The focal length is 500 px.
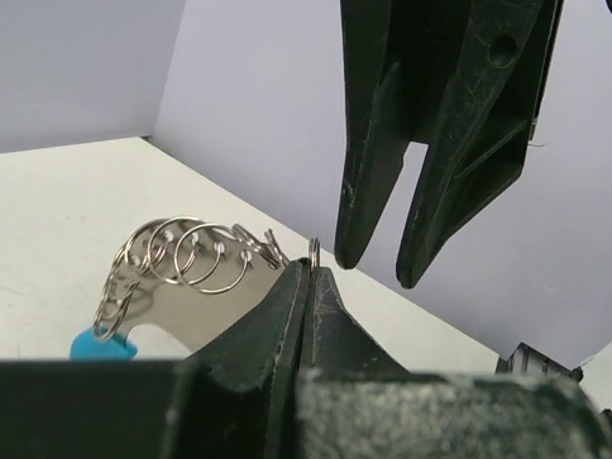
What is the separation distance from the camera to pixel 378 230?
2.584 ft

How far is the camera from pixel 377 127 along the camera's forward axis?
0.166 metres

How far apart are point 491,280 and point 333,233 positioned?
0.851ft

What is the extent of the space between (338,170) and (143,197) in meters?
0.297

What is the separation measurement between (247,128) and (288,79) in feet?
0.379

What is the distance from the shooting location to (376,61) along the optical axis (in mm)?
162

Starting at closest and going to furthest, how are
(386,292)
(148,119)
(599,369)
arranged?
(599,369) → (386,292) → (148,119)

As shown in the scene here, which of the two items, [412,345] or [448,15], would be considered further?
[412,345]

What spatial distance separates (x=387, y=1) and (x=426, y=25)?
26mm

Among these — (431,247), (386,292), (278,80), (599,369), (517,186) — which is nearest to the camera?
(431,247)

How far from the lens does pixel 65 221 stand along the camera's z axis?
607 millimetres

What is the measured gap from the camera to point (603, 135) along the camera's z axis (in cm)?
61.1

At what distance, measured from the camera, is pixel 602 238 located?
0.642 metres

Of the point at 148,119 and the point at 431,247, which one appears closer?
the point at 431,247

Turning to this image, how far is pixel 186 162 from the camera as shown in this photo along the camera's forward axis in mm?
930

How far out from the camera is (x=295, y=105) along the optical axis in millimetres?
800

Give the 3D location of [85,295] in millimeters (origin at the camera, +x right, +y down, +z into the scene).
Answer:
(-224, 67, 514)

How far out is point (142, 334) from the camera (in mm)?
495

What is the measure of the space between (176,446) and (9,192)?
682 millimetres

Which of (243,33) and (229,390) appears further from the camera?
(243,33)

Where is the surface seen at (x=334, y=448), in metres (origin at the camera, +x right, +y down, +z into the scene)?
(0.002, 0.013, 0.031)

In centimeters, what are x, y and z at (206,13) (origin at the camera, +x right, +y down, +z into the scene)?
(-16.7, -36.4, 83.3)

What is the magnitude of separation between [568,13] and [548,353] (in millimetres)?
467
